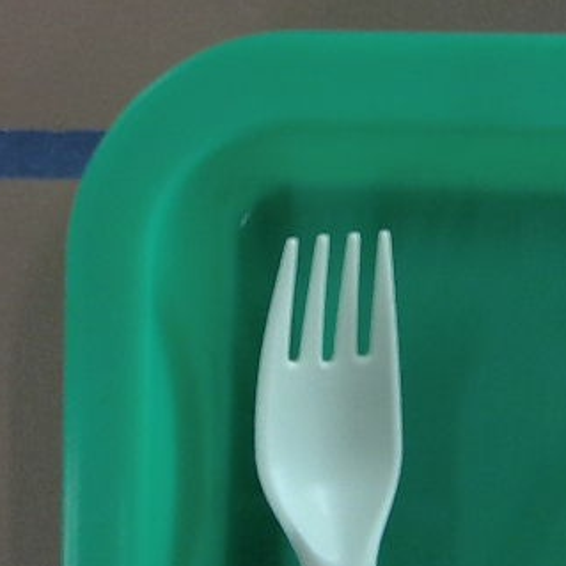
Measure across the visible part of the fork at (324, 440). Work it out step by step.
True size ≈ 2.6 cm
Edges: (256, 440), (401, 440)
Size in pixels = 401 - 256 = 145 px
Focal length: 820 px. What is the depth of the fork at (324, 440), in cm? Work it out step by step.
Distance from the camera = focal length * true size / size in pixels = 820 * 2.6 / 145 = 14.7 cm
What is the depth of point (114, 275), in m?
0.140
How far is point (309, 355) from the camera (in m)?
0.152
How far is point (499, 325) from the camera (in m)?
0.160
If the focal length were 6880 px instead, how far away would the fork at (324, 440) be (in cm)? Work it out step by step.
Distance from the camera = focal length * true size / size in pixels = 6880 * 2.6 / 145 = 123.4 cm
